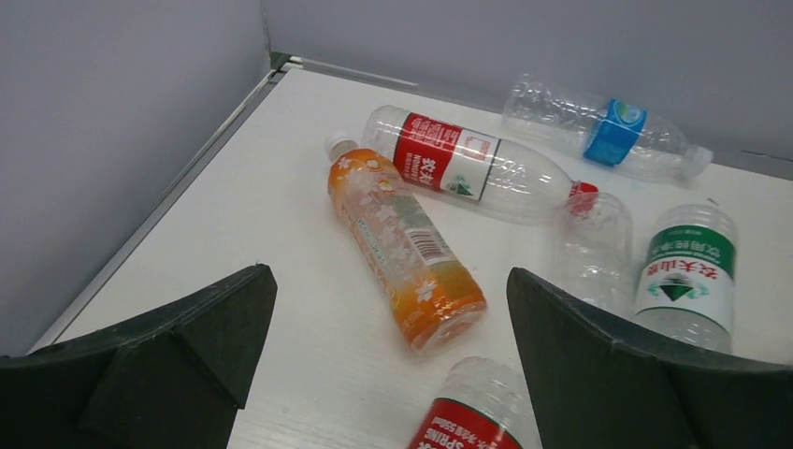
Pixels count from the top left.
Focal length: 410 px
Looking at this frame, how far are the fingertips from the white cap at 698,158?
~17.0 inches
Looking at this frame, how far are the fingertips from the bottle at 430,287?
~5.0 inches
